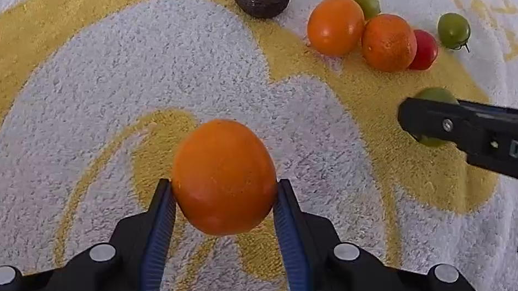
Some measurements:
Quick one: the orange fruit at (x=223, y=177) narrower than 0.02 m? Return a boolean.
Answer: false
Find the small red fruit at (x=428, y=48) in the image. Is the orange fruit at (x=223, y=177) to the right or left of it?
Answer: left
compared to the small red fruit at (x=428, y=48), is the orange fruit at (x=223, y=177) farther from or closer to the camera?
Answer: closer
In the image, should the small red fruit at (x=428, y=48) move up or down to reach the orange fruit at (x=223, y=177)?
Answer: down
